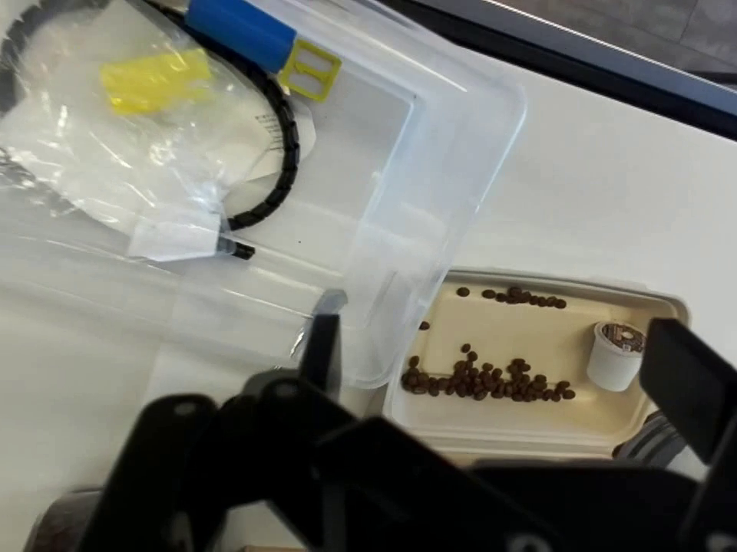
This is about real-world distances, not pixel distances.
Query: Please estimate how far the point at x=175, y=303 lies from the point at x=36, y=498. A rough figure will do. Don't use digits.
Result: two hundred seventeen millimetres
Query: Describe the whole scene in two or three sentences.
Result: A clear plastic bin on a white surface holds a clear plastic bag, a black spiral-wrapped cable and a blue and yellow item. Beside it is a cream tray with scattered dark brown beans and a small white cup. Black gripper parts cover much of the bottom of the view.
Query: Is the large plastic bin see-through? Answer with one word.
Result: Yes
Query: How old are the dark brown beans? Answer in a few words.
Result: Can't tell from the photo.
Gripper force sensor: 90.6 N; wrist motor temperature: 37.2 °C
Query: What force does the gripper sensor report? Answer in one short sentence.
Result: The gripper force sensor reports 90.6 N.
